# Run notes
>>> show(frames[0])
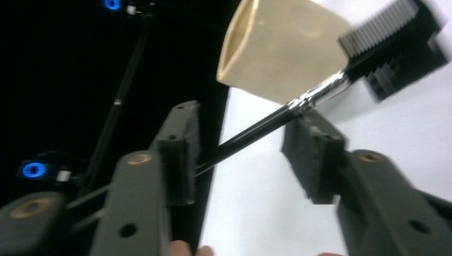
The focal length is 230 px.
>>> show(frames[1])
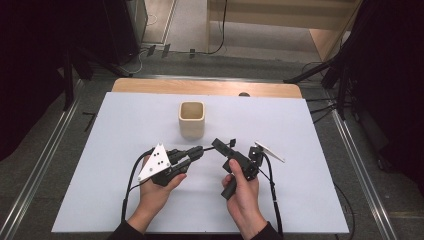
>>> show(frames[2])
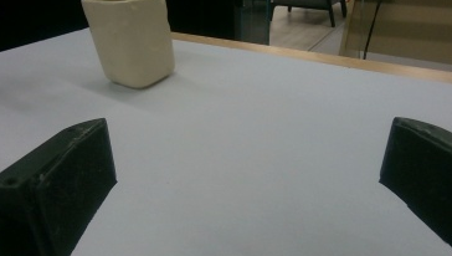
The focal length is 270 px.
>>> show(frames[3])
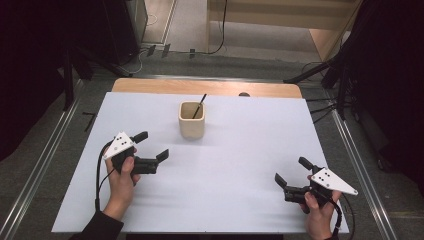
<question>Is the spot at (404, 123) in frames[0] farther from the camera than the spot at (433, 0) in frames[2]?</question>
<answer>No.</answer>
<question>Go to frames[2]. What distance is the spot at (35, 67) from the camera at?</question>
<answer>0.456m.</answer>
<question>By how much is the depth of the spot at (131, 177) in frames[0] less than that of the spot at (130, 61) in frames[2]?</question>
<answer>0.269m.</answer>
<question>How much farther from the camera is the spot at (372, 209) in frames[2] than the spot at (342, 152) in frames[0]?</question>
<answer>0.107m.</answer>
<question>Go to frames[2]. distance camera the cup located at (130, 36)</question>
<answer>0.319m.</answer>
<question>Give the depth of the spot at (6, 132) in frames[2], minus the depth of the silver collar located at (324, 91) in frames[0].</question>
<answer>0.200m.</answer>
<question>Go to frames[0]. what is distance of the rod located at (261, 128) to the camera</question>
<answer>0.091m.</answer>
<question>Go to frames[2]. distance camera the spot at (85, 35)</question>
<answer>0.618m.</answer>
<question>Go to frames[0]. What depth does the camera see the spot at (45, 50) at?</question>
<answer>0.767m.</answer>
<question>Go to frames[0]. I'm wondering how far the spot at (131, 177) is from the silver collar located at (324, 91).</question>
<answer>0.078m.</answer>
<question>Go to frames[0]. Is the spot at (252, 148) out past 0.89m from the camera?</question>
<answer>No.</answer>
